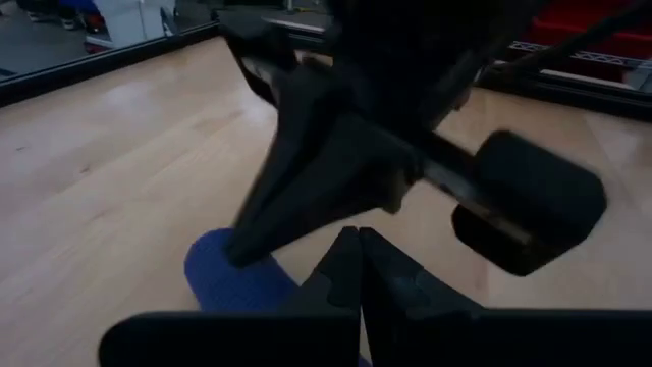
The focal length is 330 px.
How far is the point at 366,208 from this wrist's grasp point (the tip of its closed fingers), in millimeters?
50

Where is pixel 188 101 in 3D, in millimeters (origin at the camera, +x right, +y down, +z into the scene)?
(-164, -100, 386)

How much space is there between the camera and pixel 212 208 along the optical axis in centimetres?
24.7

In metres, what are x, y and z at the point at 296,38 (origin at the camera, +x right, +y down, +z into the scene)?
(-0.054, -0.255, 0.566)

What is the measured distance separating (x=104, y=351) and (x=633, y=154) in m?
0.512

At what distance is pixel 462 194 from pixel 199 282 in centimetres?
12.8

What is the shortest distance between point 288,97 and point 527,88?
46.5 centimetres

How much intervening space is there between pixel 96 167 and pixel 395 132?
0.867ft

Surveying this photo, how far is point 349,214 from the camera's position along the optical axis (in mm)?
152

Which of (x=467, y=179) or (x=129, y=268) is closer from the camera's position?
(x=467, y=179)

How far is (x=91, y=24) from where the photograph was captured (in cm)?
277.2

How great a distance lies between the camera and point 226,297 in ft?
0.495

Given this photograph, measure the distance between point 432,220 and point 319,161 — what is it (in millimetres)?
151

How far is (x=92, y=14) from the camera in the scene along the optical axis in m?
2.615

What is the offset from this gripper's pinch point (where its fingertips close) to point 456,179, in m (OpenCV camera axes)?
(0.039, -0.022, 0.015)

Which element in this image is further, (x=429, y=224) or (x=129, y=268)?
(x=429, y=224)

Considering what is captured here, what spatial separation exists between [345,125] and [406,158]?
0.100ft

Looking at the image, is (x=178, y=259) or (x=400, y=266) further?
(x=178, y=259)

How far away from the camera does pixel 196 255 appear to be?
168 mm

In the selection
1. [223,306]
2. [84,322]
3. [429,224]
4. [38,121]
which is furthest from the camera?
[38,121]

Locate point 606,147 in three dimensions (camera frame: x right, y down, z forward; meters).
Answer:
(0.330, -0.047, 0.386)

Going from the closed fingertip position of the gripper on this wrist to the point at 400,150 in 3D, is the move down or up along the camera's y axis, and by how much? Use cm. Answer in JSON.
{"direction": "up", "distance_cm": 3.2}

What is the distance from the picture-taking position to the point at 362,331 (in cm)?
17.2

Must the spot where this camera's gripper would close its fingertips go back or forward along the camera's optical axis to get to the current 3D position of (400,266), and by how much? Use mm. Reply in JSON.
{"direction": "back", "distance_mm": 34}

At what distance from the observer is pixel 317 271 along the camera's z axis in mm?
74

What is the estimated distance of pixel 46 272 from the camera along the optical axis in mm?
192

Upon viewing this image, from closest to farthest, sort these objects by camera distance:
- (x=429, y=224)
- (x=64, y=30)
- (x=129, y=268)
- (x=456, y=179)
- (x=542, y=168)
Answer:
1. (x=542, y=168)
2. (x=456, y=179)
3. (x=129, y=268)
4. (x=429, y=224)
5. (x=64, y=30)
